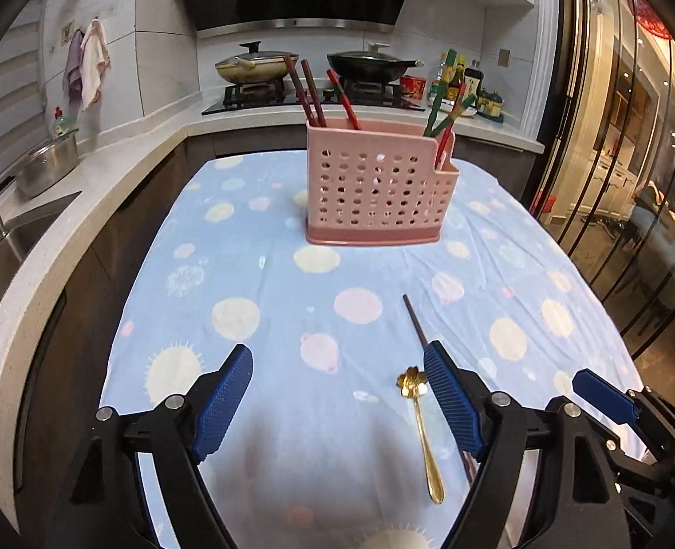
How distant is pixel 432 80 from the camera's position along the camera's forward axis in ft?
3.552

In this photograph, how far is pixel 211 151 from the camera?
0.715 m

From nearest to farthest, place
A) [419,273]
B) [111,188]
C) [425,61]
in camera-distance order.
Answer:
[419,273]
[111,188]
[425,61]

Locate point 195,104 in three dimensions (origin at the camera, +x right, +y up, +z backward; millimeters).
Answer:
(-618, 739, -904)

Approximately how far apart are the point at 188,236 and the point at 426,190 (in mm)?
318

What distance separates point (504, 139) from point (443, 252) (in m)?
0.794

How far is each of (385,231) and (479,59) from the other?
1.481m

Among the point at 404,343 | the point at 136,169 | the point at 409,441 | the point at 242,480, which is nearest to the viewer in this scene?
the point at 242,480

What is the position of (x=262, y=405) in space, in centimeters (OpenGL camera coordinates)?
(-6.0, -10.5, -19.7)

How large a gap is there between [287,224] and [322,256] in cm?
7.9

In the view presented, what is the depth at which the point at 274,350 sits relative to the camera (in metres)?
0.233

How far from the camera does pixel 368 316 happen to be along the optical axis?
26.6 centimetres

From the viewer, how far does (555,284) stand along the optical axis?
31.6cm

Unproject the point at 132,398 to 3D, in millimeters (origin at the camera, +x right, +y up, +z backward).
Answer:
(-188, -114, -178)

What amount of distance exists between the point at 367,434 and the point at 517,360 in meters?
0.175

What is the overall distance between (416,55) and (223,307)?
4.720 feet

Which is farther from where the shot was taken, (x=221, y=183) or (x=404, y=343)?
(x=221, y=183)

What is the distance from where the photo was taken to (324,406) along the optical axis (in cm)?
20.0

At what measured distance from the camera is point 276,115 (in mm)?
671

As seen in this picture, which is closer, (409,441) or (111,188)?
(409,441)

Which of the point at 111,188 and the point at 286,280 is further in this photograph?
the point at 111,188

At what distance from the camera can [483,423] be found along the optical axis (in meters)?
0.064

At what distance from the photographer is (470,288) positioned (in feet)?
0.988
